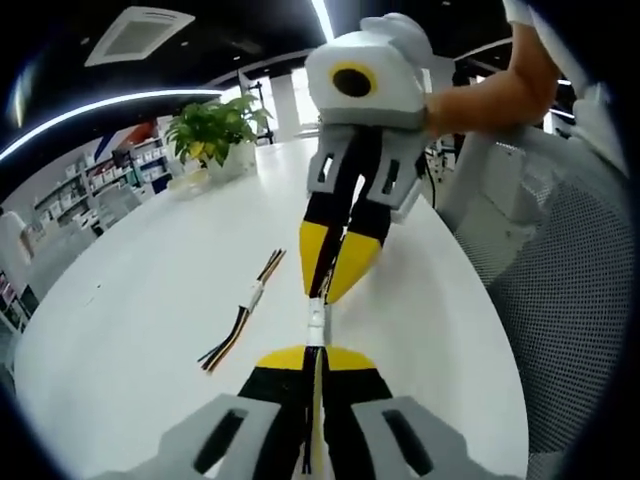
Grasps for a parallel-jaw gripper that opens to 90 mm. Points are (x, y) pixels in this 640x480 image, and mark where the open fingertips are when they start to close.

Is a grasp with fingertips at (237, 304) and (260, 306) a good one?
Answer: Yes

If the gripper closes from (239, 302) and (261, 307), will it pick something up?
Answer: Yes

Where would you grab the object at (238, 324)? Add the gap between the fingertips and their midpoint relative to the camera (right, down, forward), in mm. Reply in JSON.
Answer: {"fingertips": [[236, 302], [263, 308]], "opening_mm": 32, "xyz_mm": [-62, 52, 184]}

